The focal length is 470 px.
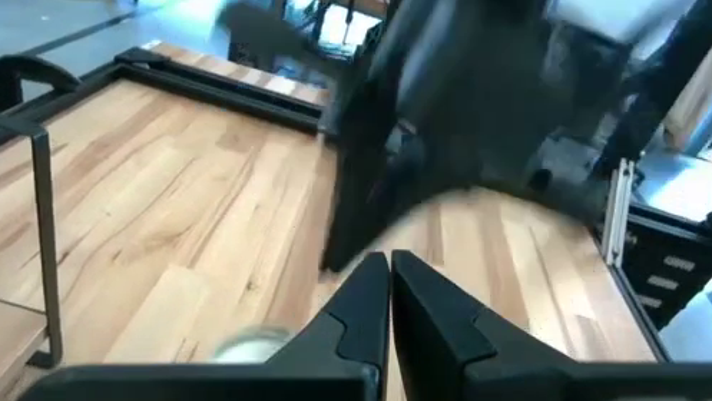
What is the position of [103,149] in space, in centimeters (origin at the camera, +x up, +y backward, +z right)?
(5.8, -52.0, -28.8)

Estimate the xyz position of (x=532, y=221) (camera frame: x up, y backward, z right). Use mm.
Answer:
(-29, -662, 249)

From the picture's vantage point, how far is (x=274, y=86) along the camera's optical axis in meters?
0.774

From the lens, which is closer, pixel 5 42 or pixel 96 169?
pixel 96 169

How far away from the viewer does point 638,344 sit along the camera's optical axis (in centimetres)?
50.5

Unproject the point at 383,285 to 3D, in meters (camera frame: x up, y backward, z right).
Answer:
(-0.016, -0.086, 0.005)

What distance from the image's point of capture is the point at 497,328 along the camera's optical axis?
69 mm

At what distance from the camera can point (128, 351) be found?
0.332 m

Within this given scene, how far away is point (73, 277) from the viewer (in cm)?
37.0

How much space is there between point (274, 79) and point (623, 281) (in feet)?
2.018

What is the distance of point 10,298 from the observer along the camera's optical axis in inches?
13.29

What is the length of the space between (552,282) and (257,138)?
1.376ft

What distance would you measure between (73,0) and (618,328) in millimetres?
3943

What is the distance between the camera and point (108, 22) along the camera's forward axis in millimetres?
3125

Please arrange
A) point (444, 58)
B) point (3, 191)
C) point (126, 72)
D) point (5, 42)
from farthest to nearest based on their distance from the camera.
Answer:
point (5, 42)
point (126, 72)
point (3, 191)
point (444, 58)

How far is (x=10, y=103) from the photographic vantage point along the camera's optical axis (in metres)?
0.567

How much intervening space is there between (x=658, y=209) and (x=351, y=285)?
84.2 centimetres

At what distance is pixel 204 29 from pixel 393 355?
3612 mm

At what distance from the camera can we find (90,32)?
2.923m

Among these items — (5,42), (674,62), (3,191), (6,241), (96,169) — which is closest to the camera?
(6,241)

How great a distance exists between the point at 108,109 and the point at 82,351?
374mm

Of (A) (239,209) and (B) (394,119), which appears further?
(A) (239,209)

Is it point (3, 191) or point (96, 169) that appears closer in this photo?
point (3, 191)
